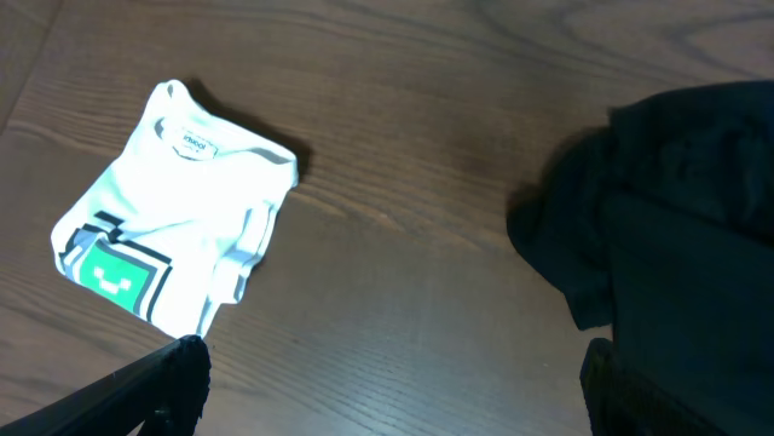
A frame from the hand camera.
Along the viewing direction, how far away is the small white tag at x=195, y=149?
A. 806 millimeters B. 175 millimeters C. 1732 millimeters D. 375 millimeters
D.
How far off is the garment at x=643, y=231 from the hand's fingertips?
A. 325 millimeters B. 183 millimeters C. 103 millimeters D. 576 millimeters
A.
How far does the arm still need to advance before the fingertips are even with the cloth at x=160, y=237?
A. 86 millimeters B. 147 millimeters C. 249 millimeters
C.
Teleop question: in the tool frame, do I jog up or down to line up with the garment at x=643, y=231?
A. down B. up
A.
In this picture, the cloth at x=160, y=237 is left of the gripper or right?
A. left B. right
A.
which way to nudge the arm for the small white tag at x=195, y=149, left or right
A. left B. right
A.
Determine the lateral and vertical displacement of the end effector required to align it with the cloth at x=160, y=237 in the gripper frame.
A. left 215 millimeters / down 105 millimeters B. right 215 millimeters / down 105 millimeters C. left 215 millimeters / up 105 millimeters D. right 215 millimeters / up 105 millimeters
A.
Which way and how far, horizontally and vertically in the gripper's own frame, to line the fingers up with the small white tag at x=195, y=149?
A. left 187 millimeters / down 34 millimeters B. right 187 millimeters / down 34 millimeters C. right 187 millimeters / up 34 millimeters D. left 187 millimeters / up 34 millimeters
A.
